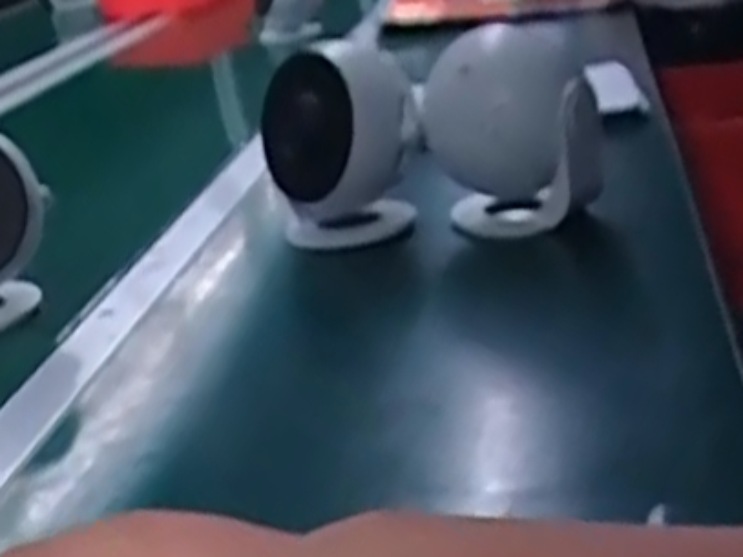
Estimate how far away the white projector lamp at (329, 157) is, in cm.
85.3
